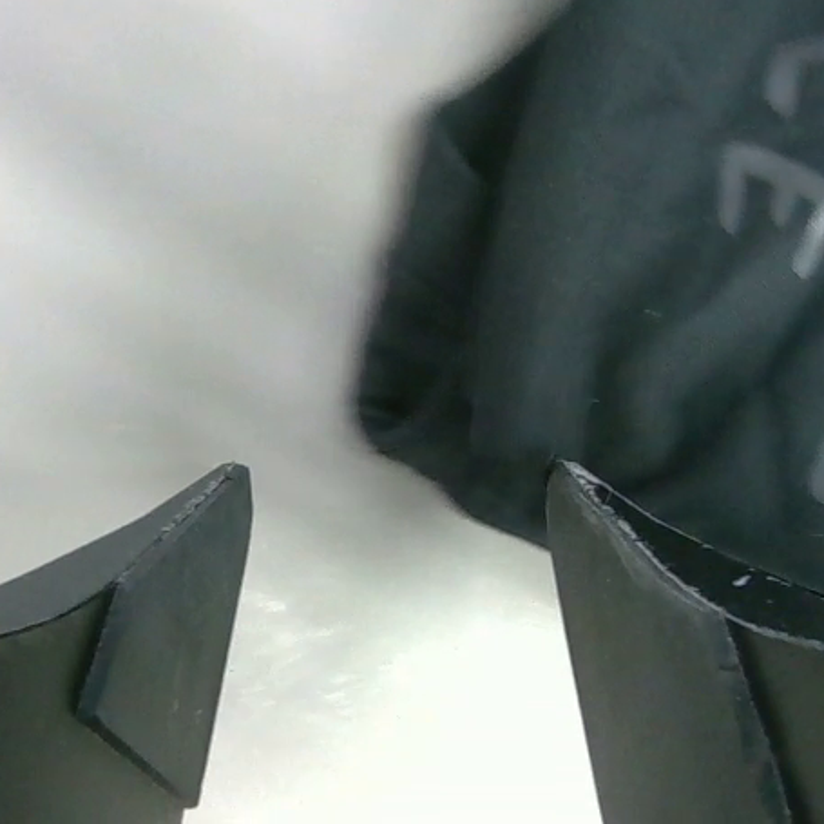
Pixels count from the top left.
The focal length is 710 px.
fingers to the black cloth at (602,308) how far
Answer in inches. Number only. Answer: 2.4
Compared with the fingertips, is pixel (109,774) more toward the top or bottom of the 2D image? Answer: bottom
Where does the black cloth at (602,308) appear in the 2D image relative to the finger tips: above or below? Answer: above
